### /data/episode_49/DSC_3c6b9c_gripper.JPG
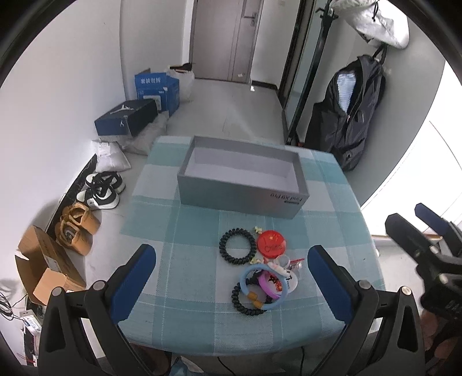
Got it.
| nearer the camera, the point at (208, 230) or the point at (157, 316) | point at (157, 316) |
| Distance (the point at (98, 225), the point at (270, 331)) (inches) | 31 |
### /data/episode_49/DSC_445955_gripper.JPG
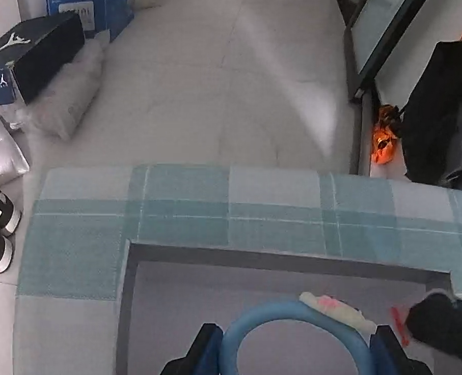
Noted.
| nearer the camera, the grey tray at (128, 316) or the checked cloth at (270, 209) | grey tray |
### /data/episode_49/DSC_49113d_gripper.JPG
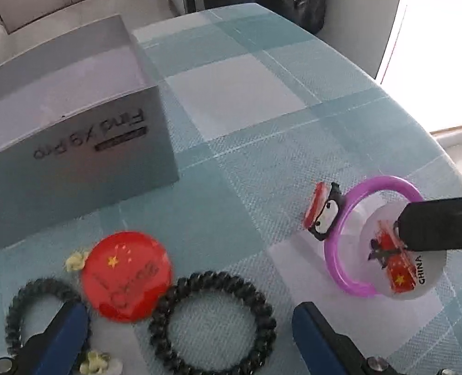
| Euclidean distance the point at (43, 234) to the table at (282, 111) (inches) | 6 |
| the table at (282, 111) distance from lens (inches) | 7 |
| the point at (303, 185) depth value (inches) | 6 |
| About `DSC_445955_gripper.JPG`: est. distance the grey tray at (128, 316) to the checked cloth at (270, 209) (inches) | 5 |
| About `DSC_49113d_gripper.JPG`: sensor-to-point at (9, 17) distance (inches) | 56 |
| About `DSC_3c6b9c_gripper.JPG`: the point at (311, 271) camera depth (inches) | 4 |
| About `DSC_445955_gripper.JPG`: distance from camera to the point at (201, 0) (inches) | 53 |
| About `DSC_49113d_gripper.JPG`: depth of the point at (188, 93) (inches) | 7 |
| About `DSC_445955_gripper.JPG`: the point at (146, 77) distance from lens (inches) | 37 |
